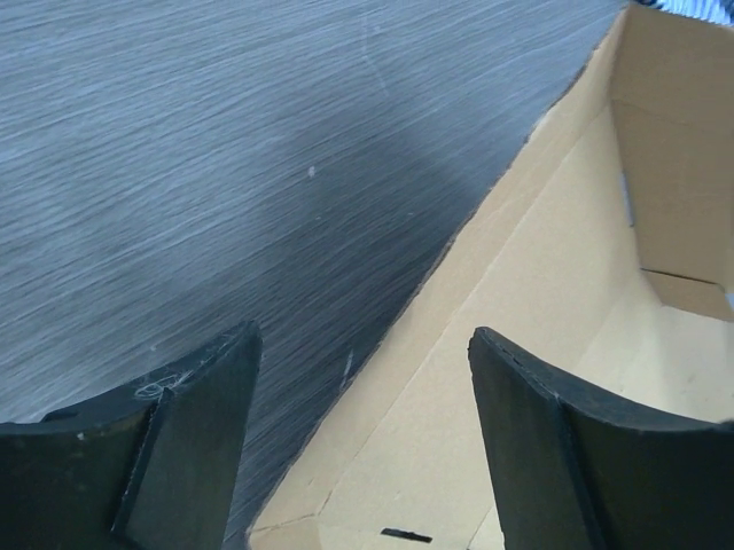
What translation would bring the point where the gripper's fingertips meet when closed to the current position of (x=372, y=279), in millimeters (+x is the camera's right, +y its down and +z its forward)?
(5, -16, 141)

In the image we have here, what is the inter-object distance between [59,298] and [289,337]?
11.4 cm

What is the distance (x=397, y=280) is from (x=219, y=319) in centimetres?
11.8

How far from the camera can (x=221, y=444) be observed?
0.362 feet

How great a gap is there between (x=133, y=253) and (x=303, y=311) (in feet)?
0.311

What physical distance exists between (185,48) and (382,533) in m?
0.285

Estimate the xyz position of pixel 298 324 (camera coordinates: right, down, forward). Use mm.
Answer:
(-40, 28, 264)

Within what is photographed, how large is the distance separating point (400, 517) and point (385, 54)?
28.9 cm

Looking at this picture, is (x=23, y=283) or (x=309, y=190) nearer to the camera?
(x=23, y=283)

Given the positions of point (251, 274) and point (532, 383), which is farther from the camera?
point (251, 274)

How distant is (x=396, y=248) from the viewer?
30.1 centimetres

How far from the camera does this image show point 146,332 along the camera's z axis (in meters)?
0.221

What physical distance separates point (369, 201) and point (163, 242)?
0.127 m

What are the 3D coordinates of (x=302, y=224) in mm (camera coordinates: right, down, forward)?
(-38, -31, 266)

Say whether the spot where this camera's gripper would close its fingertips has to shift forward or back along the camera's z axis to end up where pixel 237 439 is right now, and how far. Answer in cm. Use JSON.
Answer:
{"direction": "back", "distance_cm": 2.5}

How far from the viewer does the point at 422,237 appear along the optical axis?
31.3cm

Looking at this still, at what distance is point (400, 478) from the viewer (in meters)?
0.254

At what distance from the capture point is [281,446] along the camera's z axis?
0.843ft

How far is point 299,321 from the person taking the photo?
264 millimetres

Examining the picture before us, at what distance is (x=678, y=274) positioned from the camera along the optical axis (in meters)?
0.341

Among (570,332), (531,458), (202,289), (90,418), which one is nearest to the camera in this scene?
(90,418)

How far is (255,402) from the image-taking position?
9.81 inches

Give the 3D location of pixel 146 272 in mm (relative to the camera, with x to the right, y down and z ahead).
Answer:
(-109, -2, 221)

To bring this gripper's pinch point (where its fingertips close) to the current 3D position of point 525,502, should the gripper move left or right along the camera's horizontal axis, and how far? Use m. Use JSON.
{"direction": "right", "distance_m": 0.037}

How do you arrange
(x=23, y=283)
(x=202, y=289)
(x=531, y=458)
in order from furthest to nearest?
(x=202, y=289), (x=23, y=283), (x=531, y=458)

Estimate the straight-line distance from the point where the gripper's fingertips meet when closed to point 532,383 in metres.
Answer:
0.067

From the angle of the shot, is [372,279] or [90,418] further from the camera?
[372,279]
